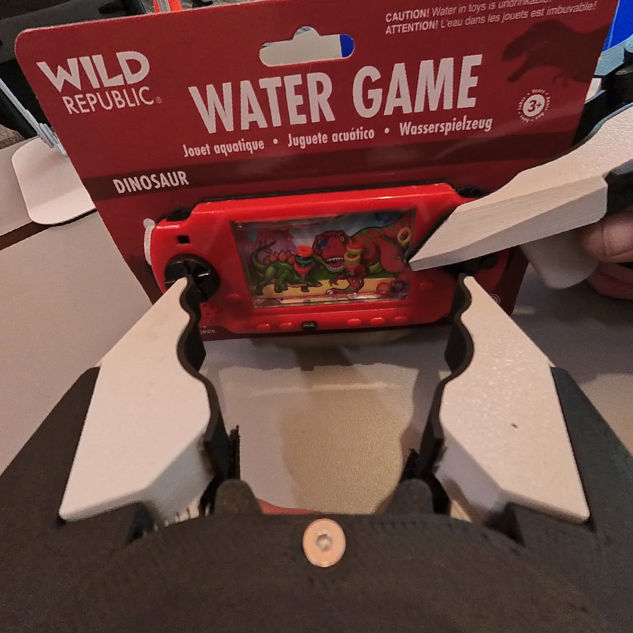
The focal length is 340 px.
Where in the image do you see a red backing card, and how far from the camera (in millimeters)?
[228,67], 113 millimeters

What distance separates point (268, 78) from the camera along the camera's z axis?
114 mm

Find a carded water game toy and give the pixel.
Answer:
[307, 251]

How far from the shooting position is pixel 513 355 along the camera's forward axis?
0.087 meters

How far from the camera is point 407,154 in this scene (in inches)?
5.00

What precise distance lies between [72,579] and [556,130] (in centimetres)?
17.6

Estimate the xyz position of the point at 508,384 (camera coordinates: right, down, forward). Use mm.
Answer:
(45, 16, 79)

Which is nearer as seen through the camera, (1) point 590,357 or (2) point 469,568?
(2) point 469,568

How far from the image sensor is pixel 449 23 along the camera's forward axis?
0.103 meters

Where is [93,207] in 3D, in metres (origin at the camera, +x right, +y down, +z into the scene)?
(-0.185, -0.092, 0.288)

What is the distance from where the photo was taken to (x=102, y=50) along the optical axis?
11.0cm

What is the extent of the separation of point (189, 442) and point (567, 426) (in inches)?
3.01

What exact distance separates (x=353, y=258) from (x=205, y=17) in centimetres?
9.4

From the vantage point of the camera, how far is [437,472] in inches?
2.86

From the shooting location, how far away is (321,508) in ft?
0.498

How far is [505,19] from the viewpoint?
10.2cm

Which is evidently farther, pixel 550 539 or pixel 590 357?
pixel 590 357

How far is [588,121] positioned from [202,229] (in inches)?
6.33
